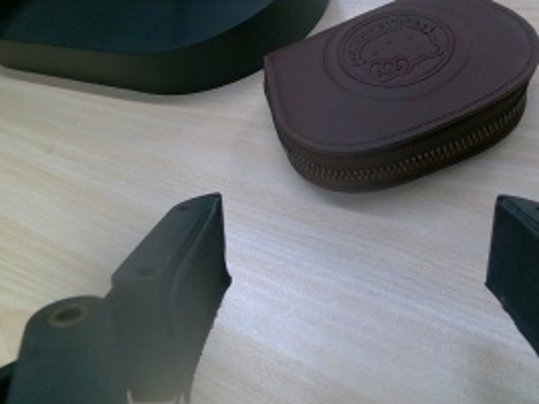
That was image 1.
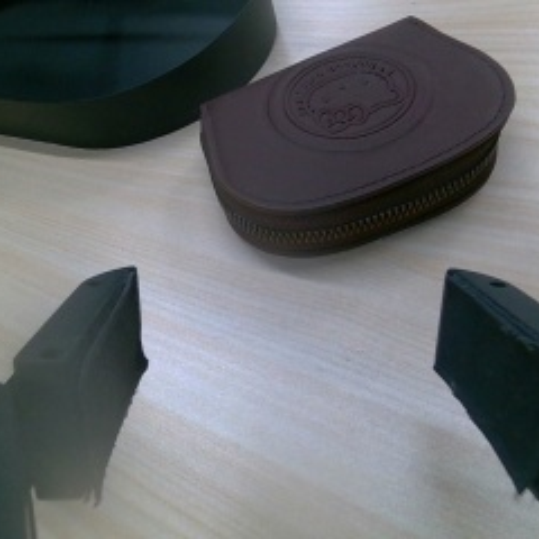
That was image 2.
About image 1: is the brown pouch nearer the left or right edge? right
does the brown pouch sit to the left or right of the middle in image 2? right
